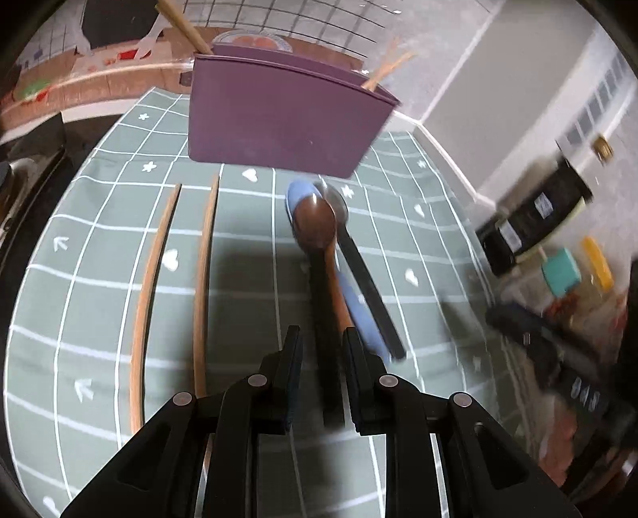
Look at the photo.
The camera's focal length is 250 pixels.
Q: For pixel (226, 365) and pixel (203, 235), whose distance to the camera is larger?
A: pixel (203, 235)
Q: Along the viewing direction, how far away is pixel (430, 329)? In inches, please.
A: about 7.4 inches
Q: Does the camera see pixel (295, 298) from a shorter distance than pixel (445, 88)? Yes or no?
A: yes
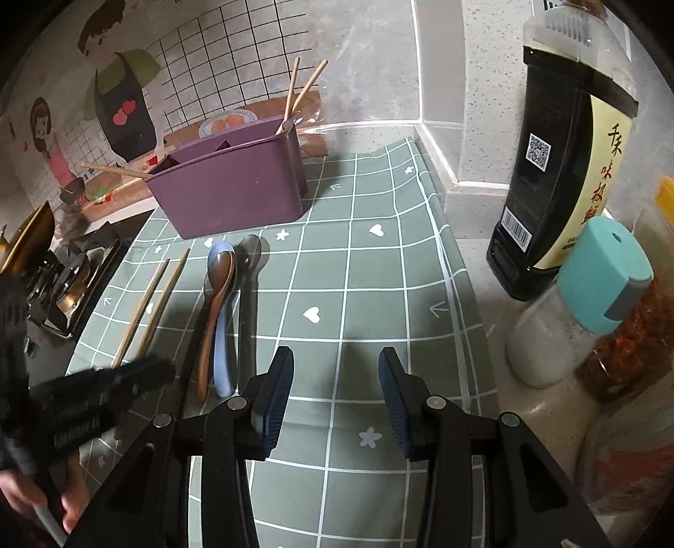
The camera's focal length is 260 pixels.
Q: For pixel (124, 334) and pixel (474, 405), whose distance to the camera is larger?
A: pixel (124, 334)
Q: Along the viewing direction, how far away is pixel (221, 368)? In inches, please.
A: about 7.0 inches
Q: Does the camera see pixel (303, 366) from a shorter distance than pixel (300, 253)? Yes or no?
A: yes
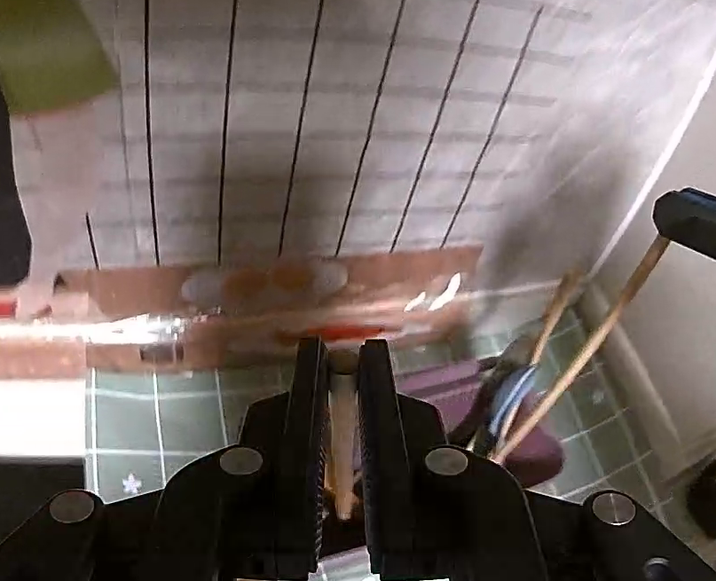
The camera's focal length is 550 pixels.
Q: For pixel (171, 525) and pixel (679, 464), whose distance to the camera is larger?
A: pixel (679, 464)
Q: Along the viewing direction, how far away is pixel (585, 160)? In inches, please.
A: about 14.6 inches
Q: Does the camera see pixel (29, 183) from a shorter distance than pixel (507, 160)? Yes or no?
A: yes
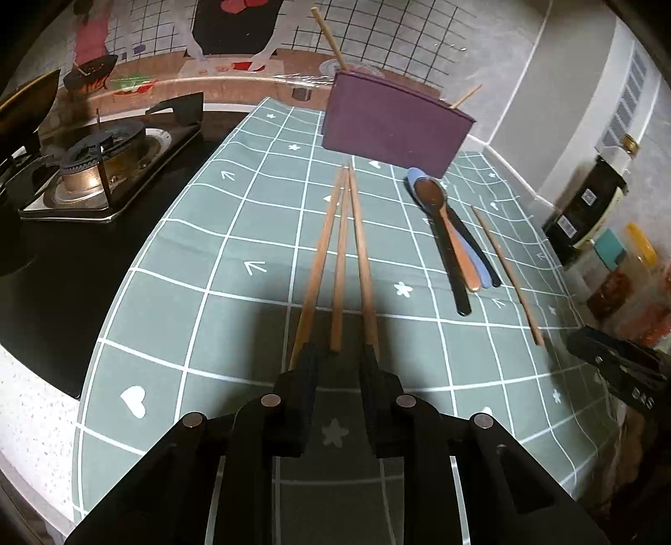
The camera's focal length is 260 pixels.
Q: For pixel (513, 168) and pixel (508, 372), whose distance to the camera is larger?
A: pixel (513, 168)
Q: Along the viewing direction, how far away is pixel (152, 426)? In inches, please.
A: about 3.3 inches
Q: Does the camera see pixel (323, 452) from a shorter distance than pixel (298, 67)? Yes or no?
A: yes
